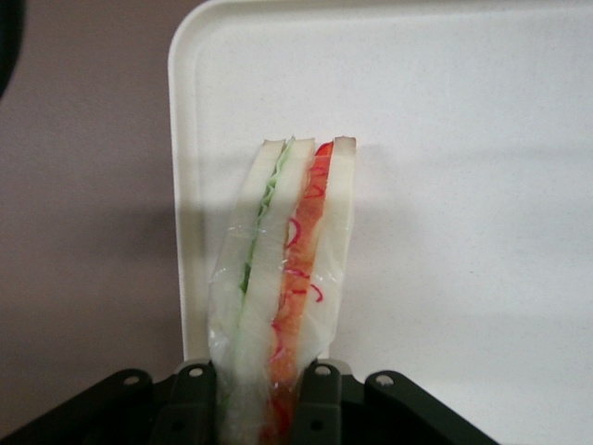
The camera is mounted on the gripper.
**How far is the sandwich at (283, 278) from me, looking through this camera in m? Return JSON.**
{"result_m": 0.129}

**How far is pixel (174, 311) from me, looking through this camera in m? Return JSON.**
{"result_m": 0.222}

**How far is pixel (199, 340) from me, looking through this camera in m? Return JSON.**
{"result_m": 0.218}

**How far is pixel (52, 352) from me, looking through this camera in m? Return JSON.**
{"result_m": 0.235}

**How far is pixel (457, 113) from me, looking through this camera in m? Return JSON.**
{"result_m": 0.189}

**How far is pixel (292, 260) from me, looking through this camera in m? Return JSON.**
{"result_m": 0.133}

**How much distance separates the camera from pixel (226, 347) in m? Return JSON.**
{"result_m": 0.120}

